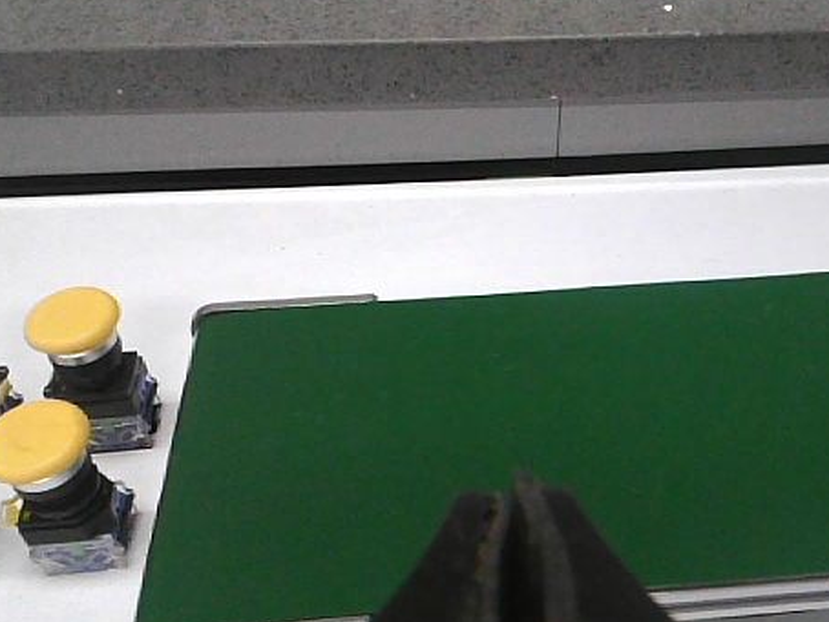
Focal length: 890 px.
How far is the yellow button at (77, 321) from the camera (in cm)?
36.2
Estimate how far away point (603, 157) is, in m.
0.583
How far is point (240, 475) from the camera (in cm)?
32.8
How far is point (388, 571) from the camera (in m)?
0.299
